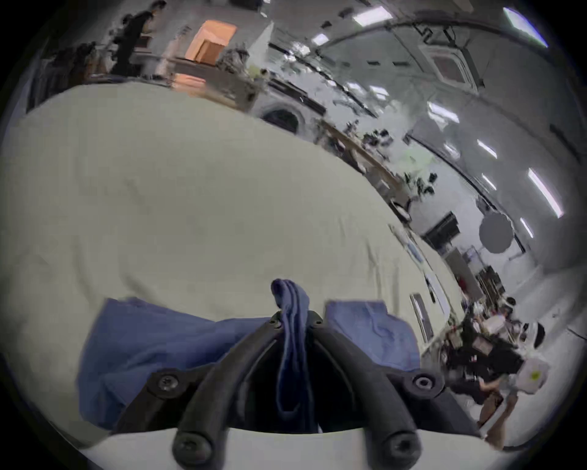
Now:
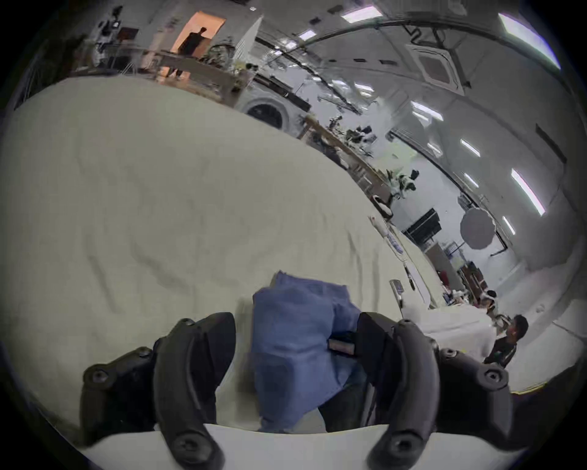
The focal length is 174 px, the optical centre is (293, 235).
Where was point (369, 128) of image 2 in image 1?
[385, 132]
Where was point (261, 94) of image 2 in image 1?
[277, 99]
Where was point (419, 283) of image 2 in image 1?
[440, 294]
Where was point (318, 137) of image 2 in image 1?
[335, 141]
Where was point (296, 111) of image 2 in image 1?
[312, 115]
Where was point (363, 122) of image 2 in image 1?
[379, 126]
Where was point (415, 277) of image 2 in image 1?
[435, 288]
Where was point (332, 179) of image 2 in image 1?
[349, 184]
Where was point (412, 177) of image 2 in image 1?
[430, 180]
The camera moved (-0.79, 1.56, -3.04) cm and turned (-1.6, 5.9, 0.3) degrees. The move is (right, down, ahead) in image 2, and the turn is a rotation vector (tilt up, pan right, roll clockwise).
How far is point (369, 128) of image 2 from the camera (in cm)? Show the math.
Match in image 1: (385, 132)
Lens distortion: too large to triangulate
Estimated depth ≈ 378.8 cm
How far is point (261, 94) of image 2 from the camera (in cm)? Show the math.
Match in image 1: (277, 99)
Lens distortion: too large to triangulate
Estimated depth ≈ 111.0 cm
